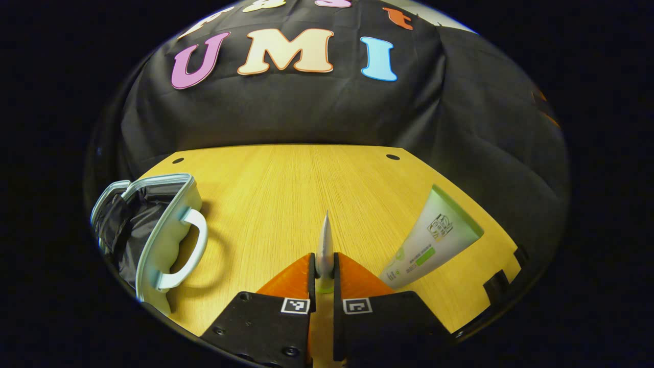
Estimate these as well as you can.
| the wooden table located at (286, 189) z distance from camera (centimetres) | 34.0 |
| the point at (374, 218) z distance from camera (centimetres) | 27.3 |
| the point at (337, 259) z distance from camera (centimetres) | 12.4 |
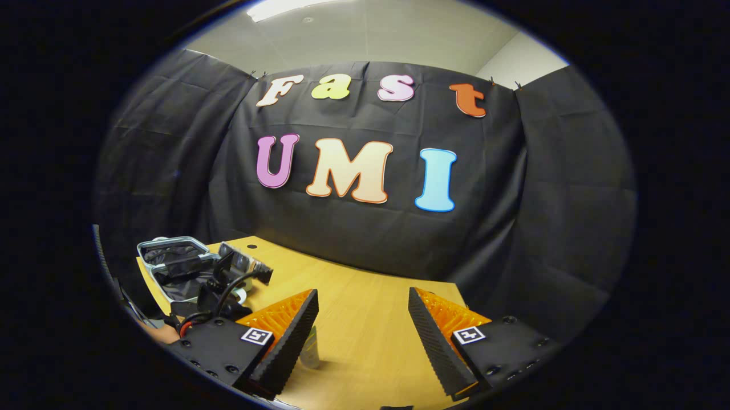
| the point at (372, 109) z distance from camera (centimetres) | 79.3 |
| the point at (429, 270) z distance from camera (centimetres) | 75.4 |
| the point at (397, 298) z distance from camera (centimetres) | 57.9 |
